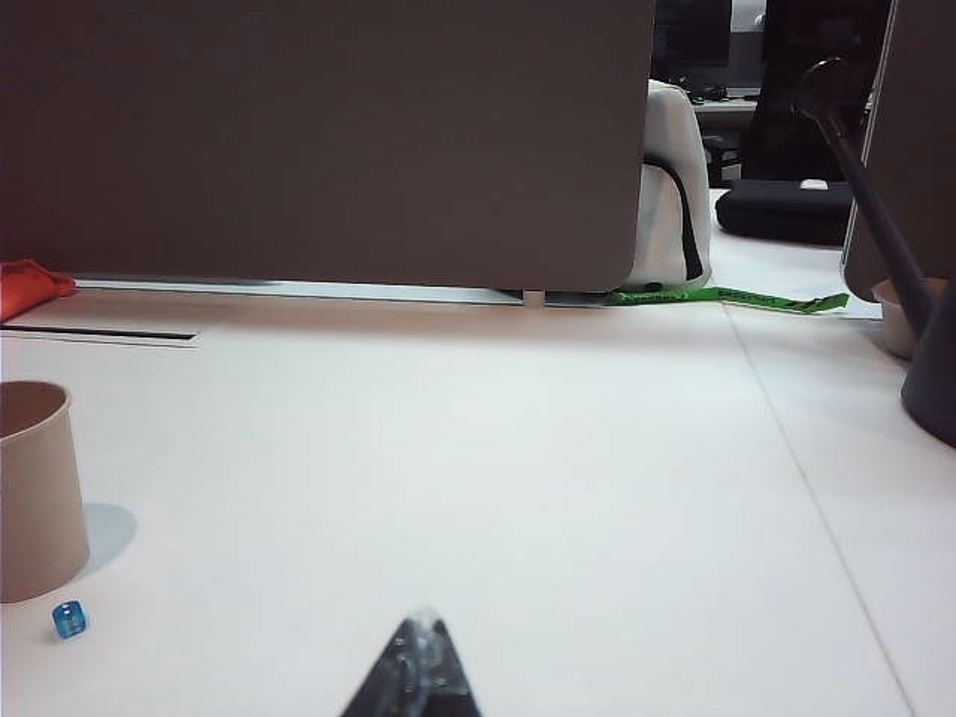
How far should the end effector advance along its axis to be level with the cup seen at (x=45, y=548), in inches? Digits only.
6.7
Relative to my gripper, is the blue die seen at (x=67, y=616) on the left or the right?
left
The blue die seen at (x=67, y=616): how far in front of the fingers, along the direction the hand points, in inches? Digits only.
5.5
Gripper needs to go left or right to reach the cup seen at (x=45, y=548)?
left
